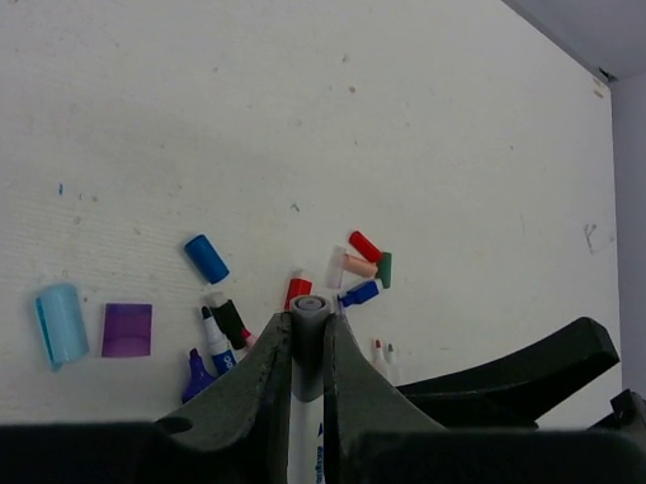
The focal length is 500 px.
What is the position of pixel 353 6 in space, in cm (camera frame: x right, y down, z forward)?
(2.8, -21.2, 44.4)

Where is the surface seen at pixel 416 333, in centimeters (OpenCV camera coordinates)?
(8.5, 8.3, 44.6)

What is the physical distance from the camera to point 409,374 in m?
0.435

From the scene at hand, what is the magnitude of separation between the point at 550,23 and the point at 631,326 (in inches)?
18.67

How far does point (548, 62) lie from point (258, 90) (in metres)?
0.476

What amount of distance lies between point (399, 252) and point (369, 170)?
3.08 inches

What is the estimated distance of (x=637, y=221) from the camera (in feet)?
2.500

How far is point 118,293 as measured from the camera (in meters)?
0.298

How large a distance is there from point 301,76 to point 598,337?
303 millimetres

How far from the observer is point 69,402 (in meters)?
0.277

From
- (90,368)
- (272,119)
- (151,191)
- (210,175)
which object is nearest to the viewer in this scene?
(90,368)

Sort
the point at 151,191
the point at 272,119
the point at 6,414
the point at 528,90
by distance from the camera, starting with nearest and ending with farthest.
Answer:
the point at 6,414, the point at 151,191, the point at 272,119, the point at 528,90

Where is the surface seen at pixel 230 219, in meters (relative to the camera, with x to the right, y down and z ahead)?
(-0.064, -0.015, 0.348)

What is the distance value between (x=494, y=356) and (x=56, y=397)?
1.330 ft

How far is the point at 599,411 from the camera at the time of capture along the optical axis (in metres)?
0.641

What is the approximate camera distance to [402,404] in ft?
0.270

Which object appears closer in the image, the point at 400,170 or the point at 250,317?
the point at 250,317

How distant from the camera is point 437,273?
0.473 metres

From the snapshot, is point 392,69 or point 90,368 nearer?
point 90,368

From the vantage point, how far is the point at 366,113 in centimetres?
43.8

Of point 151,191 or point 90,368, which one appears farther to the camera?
point 151,191

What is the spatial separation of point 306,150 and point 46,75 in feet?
0.594

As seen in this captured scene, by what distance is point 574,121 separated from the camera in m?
0.686
